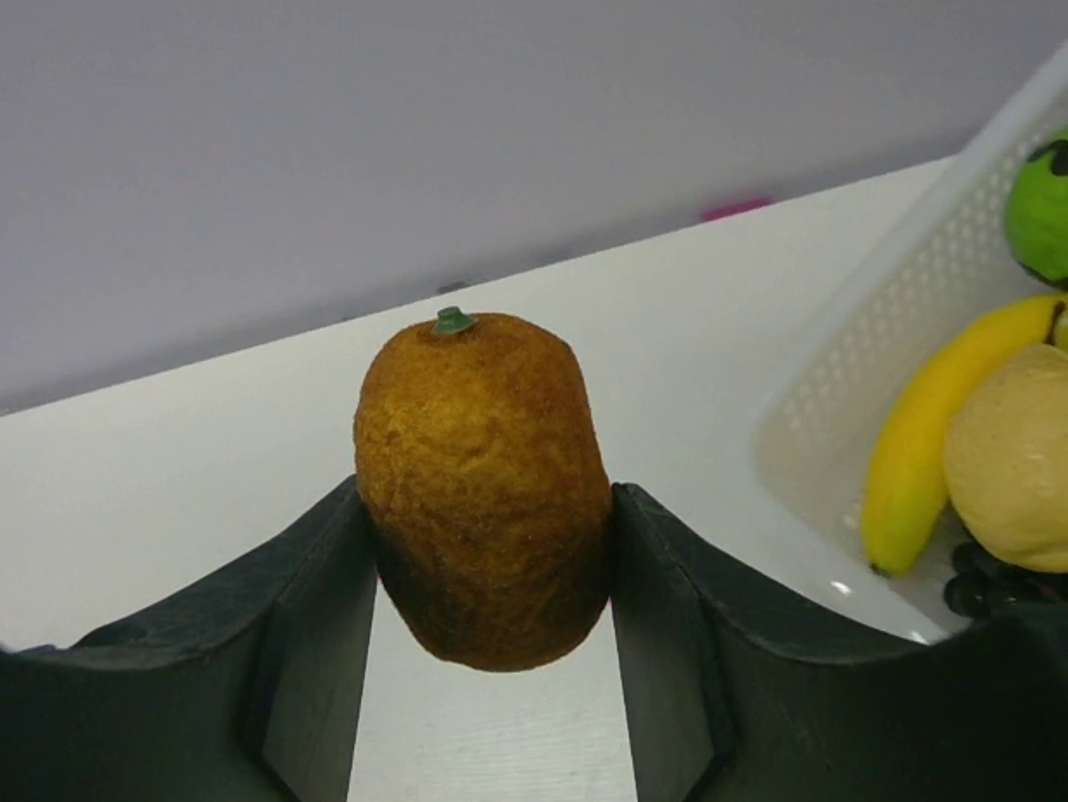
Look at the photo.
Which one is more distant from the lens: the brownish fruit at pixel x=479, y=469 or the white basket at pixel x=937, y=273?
white basket
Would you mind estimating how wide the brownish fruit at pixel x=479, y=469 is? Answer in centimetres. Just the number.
4.0
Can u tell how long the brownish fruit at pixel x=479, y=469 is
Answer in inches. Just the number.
2.5
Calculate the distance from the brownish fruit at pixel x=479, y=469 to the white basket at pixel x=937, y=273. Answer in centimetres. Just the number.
32.5
